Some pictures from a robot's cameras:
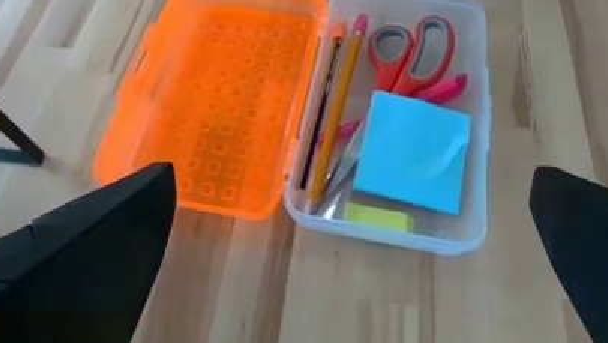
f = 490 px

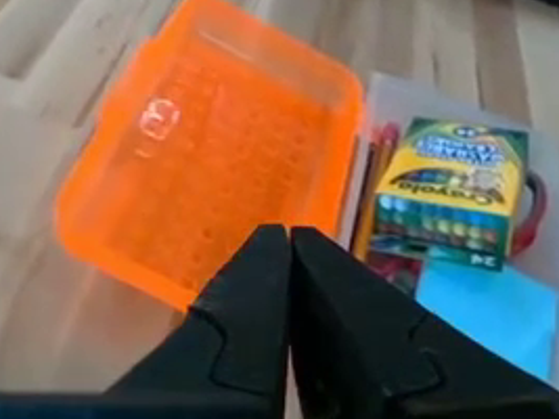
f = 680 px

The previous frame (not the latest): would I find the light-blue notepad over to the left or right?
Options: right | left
right

